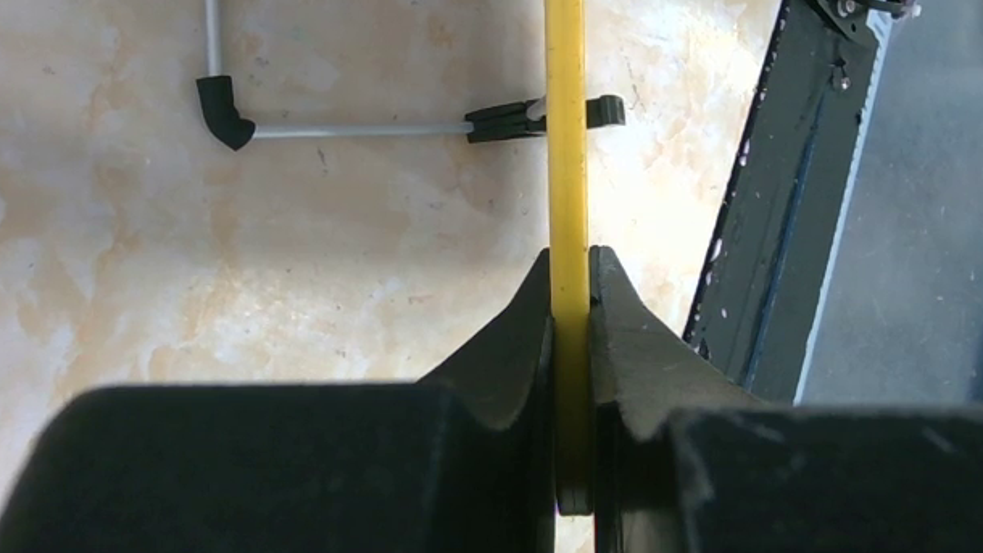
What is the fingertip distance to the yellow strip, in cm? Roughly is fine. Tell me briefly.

5 cm from the fingertips.

